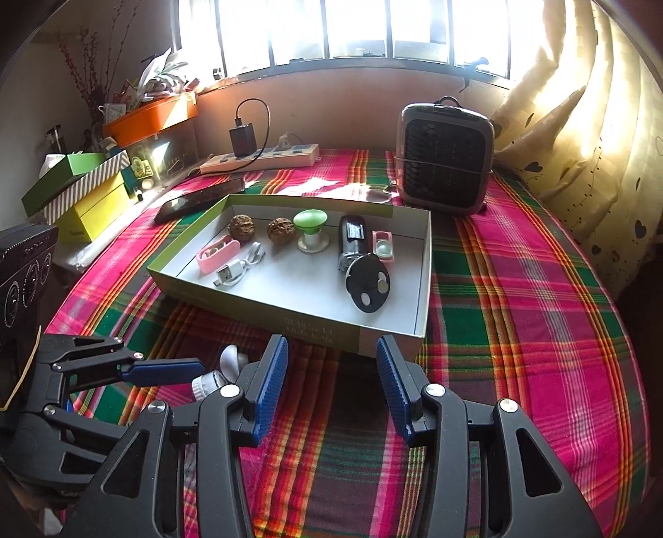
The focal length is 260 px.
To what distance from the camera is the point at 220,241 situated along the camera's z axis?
0.249 m

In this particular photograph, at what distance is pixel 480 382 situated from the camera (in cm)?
14.1

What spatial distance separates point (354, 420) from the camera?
0.445 feet

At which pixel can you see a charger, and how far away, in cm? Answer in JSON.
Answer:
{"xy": [243, 139], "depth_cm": 43.8}

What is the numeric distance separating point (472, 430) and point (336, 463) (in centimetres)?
8.9

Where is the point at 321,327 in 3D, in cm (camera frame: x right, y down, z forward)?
(-0.5, 3.0, 15.4)

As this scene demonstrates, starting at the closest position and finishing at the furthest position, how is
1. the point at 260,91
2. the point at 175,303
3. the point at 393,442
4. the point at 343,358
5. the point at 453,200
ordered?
1. the point at 393,442
2. the point at 343,358
3. the point at 175,303
4. the point at 453,200
5. the point at 260,91

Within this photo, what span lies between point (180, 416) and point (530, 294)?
27.4cm

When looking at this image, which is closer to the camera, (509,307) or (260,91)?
(509,307)

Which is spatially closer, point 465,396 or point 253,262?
point 465,396

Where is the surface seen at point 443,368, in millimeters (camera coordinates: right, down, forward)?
(77, 62, 154)

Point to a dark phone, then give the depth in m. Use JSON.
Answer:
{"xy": [198, 200], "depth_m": 0.352}

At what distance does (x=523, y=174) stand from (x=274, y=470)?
647 mm

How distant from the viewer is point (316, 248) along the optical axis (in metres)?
0.250

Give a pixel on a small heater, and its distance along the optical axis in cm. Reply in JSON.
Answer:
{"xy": [445, 159], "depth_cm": 24.3}

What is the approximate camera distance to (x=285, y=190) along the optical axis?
358 millimetres

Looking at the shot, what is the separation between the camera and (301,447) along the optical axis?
12.4 cm

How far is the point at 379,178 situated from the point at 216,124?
0.495 m

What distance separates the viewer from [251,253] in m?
0.242

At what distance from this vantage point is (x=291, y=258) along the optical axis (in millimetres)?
245
